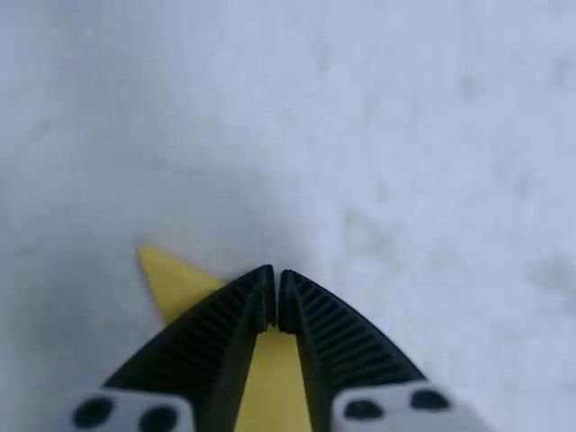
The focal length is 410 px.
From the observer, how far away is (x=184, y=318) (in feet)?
0.335

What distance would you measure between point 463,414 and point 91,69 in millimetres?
139

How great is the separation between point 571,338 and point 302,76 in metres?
0.111

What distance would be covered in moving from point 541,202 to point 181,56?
4.56 inches

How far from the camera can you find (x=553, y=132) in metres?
0.114

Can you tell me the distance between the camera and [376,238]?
0.126 metres

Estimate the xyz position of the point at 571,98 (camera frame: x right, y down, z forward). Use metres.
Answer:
(0.079, -0.030, 0.112)

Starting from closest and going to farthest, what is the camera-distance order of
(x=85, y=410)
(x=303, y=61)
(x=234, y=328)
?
(x=85, y=410), (x=234, y=328), (x=303, y=61)

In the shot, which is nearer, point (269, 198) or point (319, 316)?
point (319, 316)

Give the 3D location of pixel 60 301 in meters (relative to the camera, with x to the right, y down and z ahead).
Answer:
(-0.080, 0.033, 0.148)

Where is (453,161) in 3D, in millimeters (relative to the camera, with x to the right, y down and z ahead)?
(49, -14, 119)

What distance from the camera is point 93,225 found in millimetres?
141

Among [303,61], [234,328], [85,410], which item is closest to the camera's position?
[85,410]

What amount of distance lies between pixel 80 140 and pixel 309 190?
78 millimetres

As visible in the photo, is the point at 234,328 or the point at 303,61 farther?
the point at 303,61

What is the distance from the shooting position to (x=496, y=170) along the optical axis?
11.7 cm

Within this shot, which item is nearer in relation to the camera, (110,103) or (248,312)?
(248,312)

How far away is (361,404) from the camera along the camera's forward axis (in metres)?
0.075

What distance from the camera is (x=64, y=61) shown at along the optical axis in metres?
0.135

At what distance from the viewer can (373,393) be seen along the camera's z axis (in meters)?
0.076

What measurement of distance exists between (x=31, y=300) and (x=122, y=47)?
0.096m

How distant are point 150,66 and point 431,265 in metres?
0.108

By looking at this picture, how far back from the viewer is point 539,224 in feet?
0.386
